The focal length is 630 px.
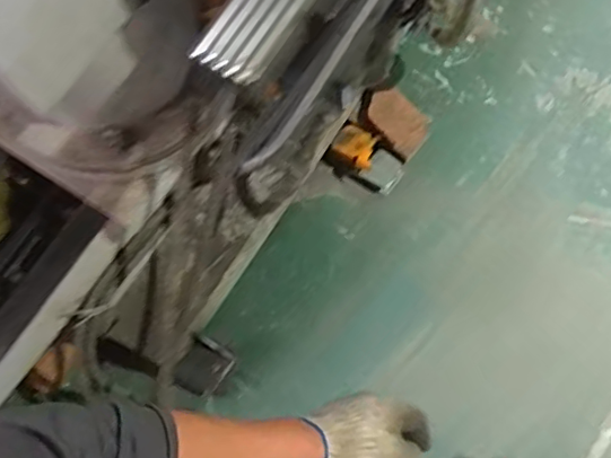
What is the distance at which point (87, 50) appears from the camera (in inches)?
28.14

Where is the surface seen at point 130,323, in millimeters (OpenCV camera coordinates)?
(-356, 192, 1284)

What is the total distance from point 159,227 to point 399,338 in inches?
25.04

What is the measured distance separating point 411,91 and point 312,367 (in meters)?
0.769

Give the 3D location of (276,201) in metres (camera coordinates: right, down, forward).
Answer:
(-0.049, -0.046, 1.061)

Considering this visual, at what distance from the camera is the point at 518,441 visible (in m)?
1.430

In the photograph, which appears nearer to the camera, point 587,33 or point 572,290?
point 572,290

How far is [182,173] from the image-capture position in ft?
3.353

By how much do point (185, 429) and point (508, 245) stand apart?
1190 mm

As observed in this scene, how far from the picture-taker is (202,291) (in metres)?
1.380

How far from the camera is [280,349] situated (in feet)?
4.950

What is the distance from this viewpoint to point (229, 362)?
4.805 feet

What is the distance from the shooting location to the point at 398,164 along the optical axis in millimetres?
1599

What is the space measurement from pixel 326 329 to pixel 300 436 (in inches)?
36.28

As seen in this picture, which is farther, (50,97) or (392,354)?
(392,354)

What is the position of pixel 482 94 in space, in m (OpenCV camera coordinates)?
(0.471, -0.359, 1.679)

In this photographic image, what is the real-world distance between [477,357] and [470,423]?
154 millimetres

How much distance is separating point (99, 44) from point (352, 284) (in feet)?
3.048

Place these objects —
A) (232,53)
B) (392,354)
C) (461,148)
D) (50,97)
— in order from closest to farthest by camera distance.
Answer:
1. (232,53)
2. (50,97)
3. (392,354)
4. (461,148)

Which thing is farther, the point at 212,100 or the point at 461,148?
the point at 461,148

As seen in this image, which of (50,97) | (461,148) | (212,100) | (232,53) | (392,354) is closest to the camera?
(232,53)

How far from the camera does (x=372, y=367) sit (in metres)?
1.467

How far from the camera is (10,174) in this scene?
3.476ft
